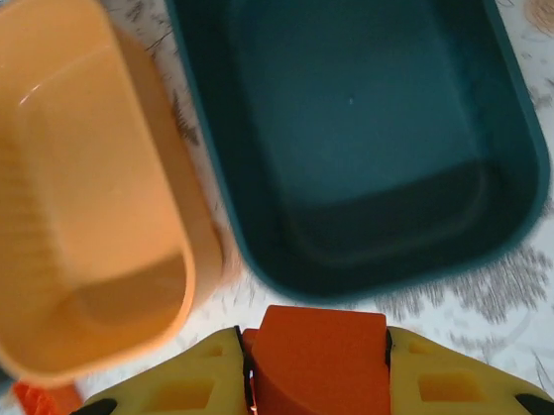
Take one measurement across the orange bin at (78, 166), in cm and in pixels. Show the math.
Actual span ≈ 21.7 cm
Edges: (105, 12), (105, 367)
Span in the image = 367 − 12 = 355 px
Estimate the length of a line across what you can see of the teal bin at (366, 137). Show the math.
Actual span ≈ 16.5 cm
Edges: (208, 149), (518, 64)
Span in the image = √((518 − 208)² + (149 − 64)²) = 321 px
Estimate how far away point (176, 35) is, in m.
0.222
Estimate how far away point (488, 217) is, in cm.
23.8
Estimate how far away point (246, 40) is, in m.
0.276
